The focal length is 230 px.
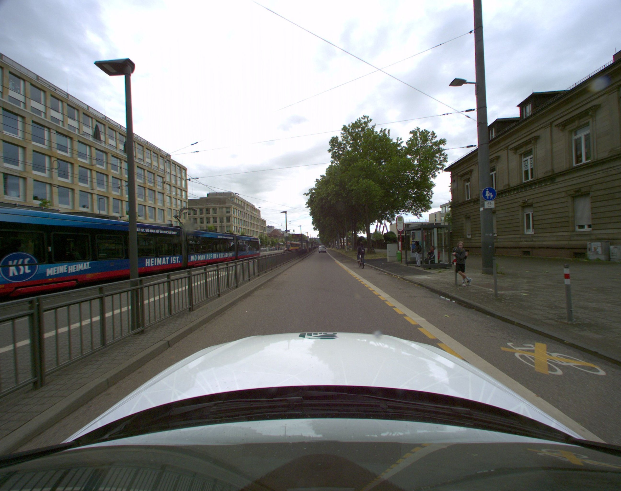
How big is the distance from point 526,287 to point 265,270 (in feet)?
34.5

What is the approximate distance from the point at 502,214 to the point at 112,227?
27.2m

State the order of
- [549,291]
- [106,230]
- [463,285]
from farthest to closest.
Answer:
[106,230] → [463,285] → [549,291]

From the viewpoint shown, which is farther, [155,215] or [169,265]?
[155,215]

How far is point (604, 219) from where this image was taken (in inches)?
486

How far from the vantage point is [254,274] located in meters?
10.3

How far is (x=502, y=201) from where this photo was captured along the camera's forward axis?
63.1 ft

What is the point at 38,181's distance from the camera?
1171 inches

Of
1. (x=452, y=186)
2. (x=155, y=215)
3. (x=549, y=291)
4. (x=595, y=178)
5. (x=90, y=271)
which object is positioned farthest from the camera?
(x=155, y=215)

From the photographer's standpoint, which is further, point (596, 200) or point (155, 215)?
point (155, 215)

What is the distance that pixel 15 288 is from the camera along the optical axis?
8.21 meters

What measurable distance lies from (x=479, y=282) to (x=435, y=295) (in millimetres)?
2463

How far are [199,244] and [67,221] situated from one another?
434 inches

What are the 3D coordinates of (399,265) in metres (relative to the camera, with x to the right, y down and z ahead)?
(5.78, 1.46, 15.95)

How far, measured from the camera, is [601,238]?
12540 millimetres

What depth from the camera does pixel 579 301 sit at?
18.7 ft

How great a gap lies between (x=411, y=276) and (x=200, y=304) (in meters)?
9.14

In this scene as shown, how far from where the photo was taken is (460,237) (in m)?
25.3

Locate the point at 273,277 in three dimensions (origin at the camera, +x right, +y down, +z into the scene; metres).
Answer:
(-2.01, 1.61, 11.42)

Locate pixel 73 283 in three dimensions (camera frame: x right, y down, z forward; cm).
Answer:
(-1049, 171, 1011)

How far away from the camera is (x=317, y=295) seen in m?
7.40

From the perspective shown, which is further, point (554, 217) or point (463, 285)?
point (554, 217)

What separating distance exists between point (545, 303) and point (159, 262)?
1872cm
